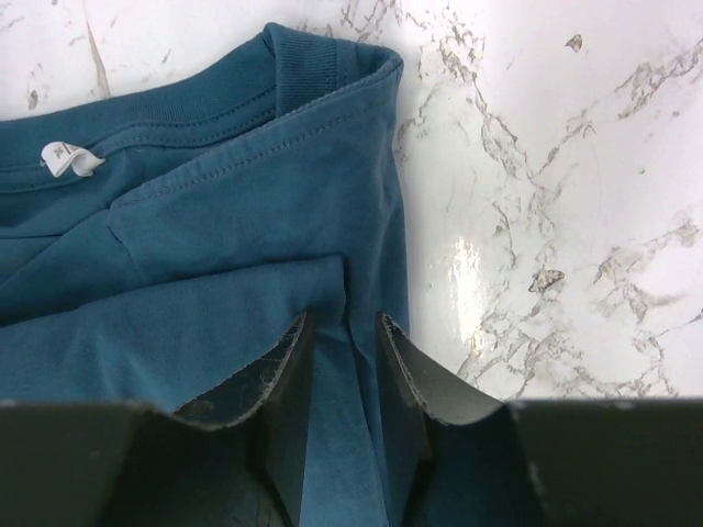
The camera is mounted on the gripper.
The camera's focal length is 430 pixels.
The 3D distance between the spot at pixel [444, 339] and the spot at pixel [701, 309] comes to 4 in.
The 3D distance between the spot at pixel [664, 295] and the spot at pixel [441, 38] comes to 5 in.
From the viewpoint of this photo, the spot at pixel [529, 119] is 6 in away.
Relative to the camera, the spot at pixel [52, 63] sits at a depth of 6 in.
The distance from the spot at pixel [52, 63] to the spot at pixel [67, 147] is 2 in.
